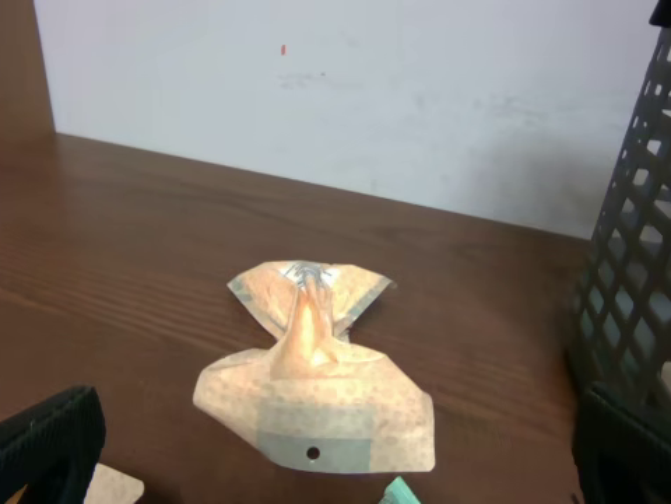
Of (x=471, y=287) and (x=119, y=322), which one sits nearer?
(x=119, y=322)

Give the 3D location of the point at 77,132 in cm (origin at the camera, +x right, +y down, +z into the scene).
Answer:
(-39.0, -18.1, 66.6)

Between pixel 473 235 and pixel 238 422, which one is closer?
pixel 238 422

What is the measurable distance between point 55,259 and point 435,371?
1.137 feet

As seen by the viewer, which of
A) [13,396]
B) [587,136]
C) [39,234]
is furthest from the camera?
[587,136]

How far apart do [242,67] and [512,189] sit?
1.233 ft

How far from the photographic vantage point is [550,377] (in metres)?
0.36

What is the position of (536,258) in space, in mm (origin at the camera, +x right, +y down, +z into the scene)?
(230, 7, 530)

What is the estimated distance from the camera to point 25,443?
0.07 meters

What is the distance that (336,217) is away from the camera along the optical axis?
550 millimetres

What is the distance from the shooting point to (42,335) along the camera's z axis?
32.3cm

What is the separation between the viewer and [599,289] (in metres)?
0.34

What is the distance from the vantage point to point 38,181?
1.732 ft

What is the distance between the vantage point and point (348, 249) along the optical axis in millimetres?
489

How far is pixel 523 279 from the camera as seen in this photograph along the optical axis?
48.6 cm

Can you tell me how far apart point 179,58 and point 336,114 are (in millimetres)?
219

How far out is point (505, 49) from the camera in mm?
510

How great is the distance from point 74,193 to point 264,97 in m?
0.26

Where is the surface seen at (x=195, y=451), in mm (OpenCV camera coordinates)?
(-83, 118, 264)

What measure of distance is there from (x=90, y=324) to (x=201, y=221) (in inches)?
7.36

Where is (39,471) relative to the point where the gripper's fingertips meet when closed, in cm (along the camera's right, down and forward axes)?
(-4.0, 0.0, -2.8)

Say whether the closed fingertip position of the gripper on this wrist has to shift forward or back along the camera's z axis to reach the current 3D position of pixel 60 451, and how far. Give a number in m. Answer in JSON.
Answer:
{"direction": "back", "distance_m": 0.024}

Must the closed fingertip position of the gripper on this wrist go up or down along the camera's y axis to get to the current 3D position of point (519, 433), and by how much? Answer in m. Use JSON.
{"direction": "down", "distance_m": 0.089}

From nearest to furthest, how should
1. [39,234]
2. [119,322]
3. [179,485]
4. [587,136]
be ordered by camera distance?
1. [179,485]
2. [119,322]
3. [39,234]
4. [587,136]

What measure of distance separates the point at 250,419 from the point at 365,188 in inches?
16.18

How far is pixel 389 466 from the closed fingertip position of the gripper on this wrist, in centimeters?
20.2

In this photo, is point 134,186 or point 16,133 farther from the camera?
point 16,133
